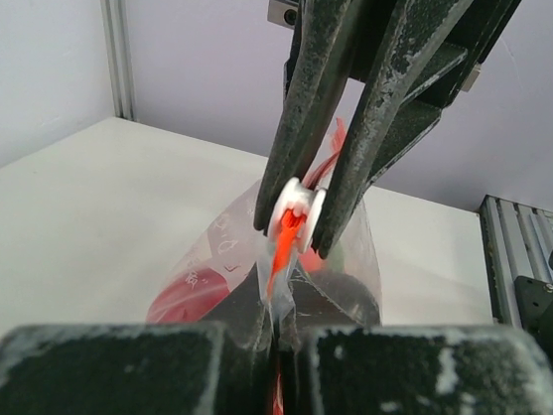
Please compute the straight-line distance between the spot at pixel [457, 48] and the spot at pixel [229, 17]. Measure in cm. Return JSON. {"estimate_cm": 62.0}
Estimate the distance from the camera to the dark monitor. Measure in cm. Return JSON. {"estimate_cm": null}
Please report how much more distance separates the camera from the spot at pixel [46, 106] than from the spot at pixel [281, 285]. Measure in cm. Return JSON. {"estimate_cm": 53.8}
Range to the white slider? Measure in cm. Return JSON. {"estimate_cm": 9.0}
